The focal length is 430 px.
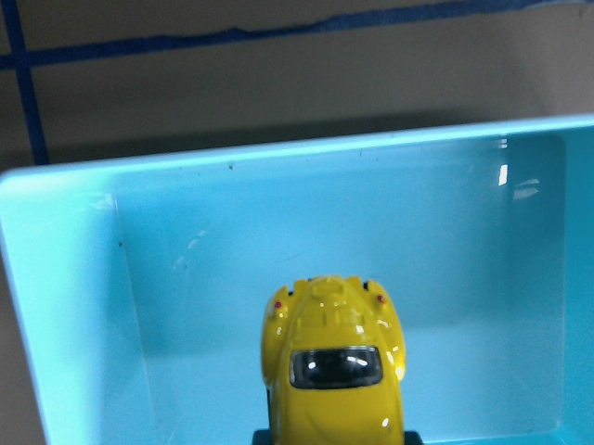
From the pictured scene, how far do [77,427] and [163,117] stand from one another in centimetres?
19.1

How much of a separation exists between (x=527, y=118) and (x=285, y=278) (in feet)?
0.626

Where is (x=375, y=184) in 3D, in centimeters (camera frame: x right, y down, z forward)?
(5.1, -2.4, 28.5)

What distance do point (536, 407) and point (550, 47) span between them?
249 mm

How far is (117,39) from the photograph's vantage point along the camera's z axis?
0.273m

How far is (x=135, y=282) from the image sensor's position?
296 mm

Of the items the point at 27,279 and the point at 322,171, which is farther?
the point at 322,171

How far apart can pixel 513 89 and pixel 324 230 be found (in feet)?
0.497

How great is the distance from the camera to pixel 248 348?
0.997 feet

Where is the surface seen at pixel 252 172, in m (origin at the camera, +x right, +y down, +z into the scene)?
(-0.030, -0.032, 0.284)

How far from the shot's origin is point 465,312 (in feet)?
0.981

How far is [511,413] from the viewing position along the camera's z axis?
31.1 cm

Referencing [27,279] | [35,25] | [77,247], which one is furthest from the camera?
[35,25]

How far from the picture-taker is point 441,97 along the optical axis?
0.276m

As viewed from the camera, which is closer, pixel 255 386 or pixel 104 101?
pixel 104 101

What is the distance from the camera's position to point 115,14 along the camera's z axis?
0.271 metres

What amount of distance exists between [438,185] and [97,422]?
258mm

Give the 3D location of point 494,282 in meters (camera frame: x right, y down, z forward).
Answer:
(0.135, 0.042, 0.295)

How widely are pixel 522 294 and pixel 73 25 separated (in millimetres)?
347

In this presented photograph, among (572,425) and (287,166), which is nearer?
(287,166)

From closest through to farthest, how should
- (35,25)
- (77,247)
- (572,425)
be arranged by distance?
(77,247) < (35,25) < (572,425)

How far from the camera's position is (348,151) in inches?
11.04

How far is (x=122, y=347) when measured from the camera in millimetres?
285
